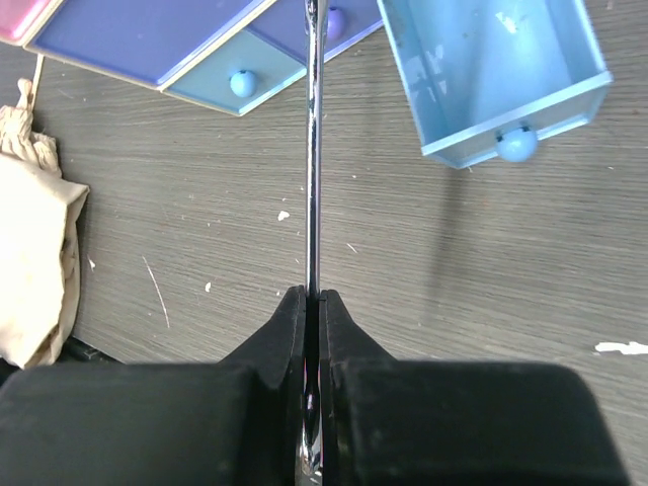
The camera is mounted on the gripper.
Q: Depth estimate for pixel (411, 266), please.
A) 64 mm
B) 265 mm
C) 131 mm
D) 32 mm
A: B
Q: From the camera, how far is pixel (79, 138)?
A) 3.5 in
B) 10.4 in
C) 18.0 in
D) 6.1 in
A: C
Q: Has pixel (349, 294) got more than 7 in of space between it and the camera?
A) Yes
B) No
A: A
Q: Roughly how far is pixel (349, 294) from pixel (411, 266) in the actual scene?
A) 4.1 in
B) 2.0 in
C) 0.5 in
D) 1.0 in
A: B
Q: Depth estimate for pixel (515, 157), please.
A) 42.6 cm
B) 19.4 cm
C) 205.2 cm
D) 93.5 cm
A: B
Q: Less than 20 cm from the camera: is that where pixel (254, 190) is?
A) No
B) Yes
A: A
